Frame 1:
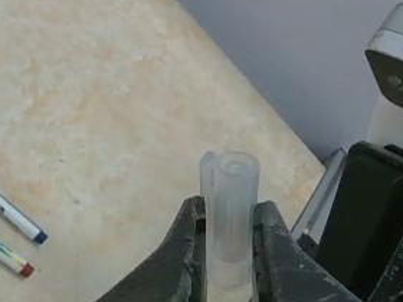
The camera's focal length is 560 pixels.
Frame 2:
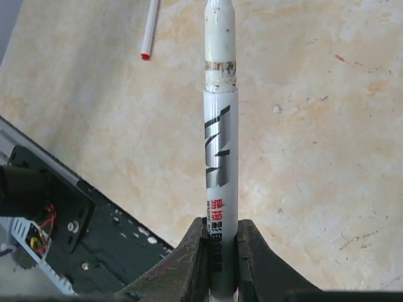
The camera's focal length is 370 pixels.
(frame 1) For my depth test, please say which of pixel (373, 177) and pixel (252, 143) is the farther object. pixel (252, 143)
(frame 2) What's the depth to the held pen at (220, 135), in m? 0.107 m
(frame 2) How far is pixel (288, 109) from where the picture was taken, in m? 0.322 m
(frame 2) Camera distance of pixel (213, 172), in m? 0.112 m
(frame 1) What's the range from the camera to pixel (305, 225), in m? 0.667 m
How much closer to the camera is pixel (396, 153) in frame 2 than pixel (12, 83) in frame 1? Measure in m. 0.243 m
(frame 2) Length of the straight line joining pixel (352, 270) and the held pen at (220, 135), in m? 0.214 m
